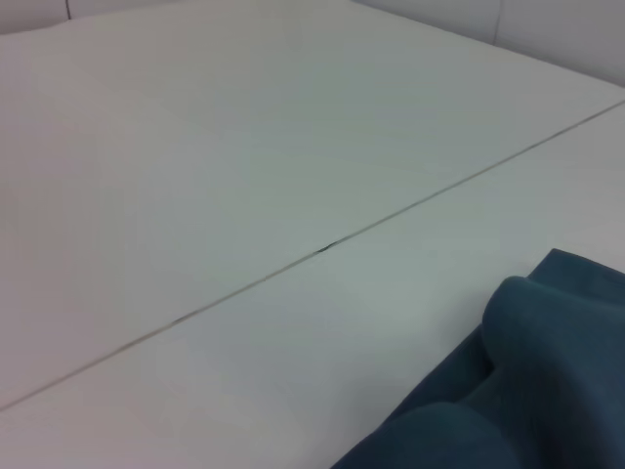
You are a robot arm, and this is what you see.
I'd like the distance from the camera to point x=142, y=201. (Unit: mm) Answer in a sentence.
Relative to the camera, point x=142, y=201 sits at a depth of 431 mm.
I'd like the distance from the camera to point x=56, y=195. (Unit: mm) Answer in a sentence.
Relative to the camera, point x=56, y=195 sits at a depth of 433 mm.
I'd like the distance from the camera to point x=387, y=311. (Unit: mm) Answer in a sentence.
Relative to the camera, point x=387, y=311 sits at a depth of 342 mm.
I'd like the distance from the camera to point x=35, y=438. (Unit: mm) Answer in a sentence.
Relative to the camera, point x=35, y=438 sits at a depth of 266 mm.
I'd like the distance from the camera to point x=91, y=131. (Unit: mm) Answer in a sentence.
Relative to the camera, point x=91, y=131 sits at a depth of 522 mm.
